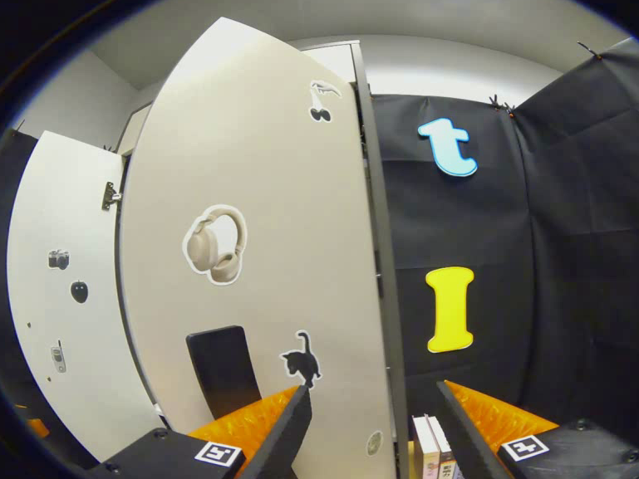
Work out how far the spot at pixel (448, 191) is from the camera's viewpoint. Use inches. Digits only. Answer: 29.5
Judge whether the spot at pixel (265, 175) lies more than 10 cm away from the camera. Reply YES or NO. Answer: YES.
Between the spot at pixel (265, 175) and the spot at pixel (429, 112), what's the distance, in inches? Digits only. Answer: 35.1
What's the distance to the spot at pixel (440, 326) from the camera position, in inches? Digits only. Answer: 26.5
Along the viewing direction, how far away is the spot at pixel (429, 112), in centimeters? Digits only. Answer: 82.1
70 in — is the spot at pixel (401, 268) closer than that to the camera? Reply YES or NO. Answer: YES.
